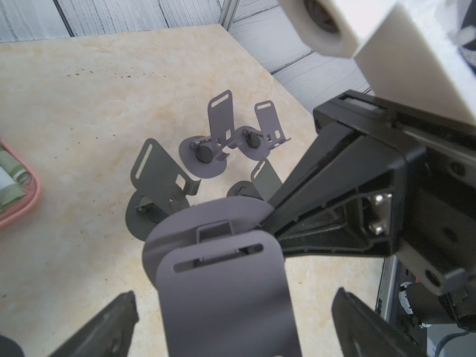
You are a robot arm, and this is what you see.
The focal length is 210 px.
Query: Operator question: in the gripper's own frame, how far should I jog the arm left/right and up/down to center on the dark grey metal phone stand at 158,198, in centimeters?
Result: left 7.4 cm and down 2.8 cm
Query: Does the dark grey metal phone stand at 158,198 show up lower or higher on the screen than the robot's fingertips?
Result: higher
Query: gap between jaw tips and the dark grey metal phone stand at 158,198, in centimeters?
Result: approx. 14.9 cm
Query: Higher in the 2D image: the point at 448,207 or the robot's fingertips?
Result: the point at 448,207
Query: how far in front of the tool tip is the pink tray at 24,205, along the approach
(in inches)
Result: approx. 5.1 in
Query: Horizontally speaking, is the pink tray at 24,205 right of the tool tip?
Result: no
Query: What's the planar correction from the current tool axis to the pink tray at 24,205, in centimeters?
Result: left 22.2 cm and down 3.8 cm
